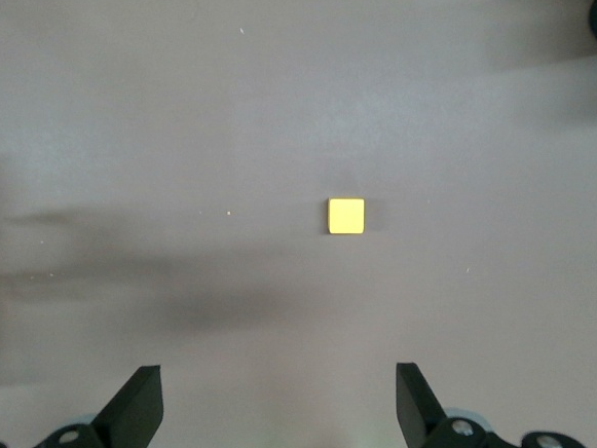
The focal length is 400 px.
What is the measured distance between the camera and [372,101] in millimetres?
600

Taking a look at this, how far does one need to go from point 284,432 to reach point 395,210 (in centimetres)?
42.4

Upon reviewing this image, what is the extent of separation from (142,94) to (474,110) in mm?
506

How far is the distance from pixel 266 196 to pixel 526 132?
412 millimetres

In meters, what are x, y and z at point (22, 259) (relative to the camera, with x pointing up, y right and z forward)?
(-0.058, -0.452, 0.653)

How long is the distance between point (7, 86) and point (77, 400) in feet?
1.719

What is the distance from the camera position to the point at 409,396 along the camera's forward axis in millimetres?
129

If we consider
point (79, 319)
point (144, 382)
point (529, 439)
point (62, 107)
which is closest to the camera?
point (529, 439)

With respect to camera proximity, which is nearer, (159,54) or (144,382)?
(144,382)

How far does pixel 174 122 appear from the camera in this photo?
61.5 centimetres

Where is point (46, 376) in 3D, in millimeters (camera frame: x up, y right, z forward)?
(-261, -431, 680)

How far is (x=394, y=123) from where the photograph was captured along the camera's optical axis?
604mm

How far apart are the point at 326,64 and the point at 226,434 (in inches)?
24.90

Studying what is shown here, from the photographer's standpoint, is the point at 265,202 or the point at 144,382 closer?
the point at 144,382

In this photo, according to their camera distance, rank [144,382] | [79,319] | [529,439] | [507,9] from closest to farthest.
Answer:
[529,439] → [144,382] → [507,9] → [79,319]

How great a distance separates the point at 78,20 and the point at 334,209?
0.477m

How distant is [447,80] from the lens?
0.592 meters

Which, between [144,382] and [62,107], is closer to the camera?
[144,382]

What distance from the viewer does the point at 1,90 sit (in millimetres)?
617

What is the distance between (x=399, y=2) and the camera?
1.902 feet

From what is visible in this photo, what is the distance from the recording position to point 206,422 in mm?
682

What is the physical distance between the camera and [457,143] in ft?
1.982

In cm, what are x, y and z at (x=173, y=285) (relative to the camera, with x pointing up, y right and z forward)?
(-10.0, -20.4, 65.1)
